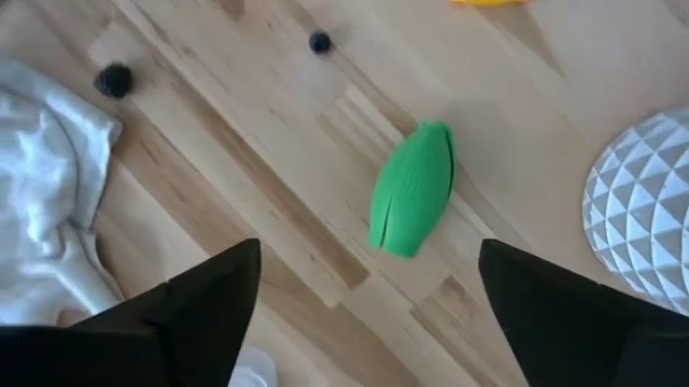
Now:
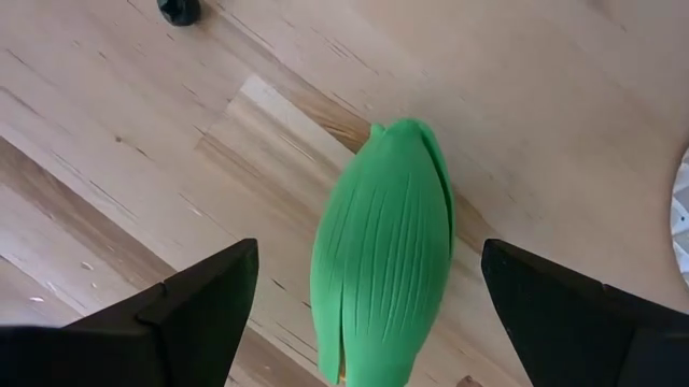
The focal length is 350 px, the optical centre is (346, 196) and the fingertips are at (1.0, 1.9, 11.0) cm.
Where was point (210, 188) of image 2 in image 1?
[319, 145]
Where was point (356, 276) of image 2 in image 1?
[399, 194]
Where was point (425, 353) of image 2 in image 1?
[425, 256]
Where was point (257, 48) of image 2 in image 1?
[357, 71]
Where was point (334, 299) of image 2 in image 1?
[385, 202]
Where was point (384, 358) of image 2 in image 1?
[406, 234]
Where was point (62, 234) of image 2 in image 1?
[232, 162]
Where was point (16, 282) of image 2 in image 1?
[206, 191]
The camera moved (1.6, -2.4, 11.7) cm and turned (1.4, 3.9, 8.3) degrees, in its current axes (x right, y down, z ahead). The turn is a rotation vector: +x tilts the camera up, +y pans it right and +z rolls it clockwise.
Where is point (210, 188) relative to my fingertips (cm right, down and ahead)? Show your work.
Match in image 1: (319, 145)
Lens distortion: small
Corrected for the turn = (319, 145) rotated by (-1.4, -3.9, -8.3) degrees = (289, 159)
Disparity in x = 289 - 210 = 79 px
Pixels from centre = 289 - 346 = -57 px
Depth = (focal length * move right - pixels from centre * move ahead) / disparity = (350 * 1.6 - (-57) * 11.7) / 79 = (560 - (-666.9)) / 79 = 1226.9 / 79 = 15.5 cm
Right of the camera = (x - centre x) * depth / focal length = (210 - 346) * 15.5 / 350 = -6.0 cm
Down from the camera = (y - centre y) * depth / focal length = (188 - 196) * 15.5 / 350 = -0.4 cm
Offset = (right, down, depth) - fingertips = (-6.0, -0.4, 15.5) - (1.0, 1.9, 11.0) = (-7.0, -2.3, 4.5) cm
Is that point where the fingertips would close? no
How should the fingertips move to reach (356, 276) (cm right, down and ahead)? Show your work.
Match in image 1: (399, 194)
Lens distortion: small
Corrected for the turn = (399, 194) rotated by (-1.4, -3.9, -8.3) degrees = (375, 197)
Disparity in y = 197 - 276 = -79 px
Pixels from centre = 197 - 196 = 1 px
Depth = (focal length * move down - pixels from centre * move ahead) / disparity = (350 * (-2.4) - 1 * 11.7) / (-79) = (-840 - 11.7) / (-79) = -851.7 / (-79) = 10.8 cm
Right of the camera = (x - centre x) * depth / focal length = (356 - 346) * 10.8 / 350 = 0.3 cm
Down from the camera = (y - centre y) * depth / focal length = (276 - 196) * 10.8 / 350 = 2.5 cm
Offset = (right, down, depth) - fingertips = (0.3, 2.5, 10.8) - (1.0, 1.9, 11.0) = (-0.7, 0.6, -0.2) cm
Is that point where the fingertips would close? yes
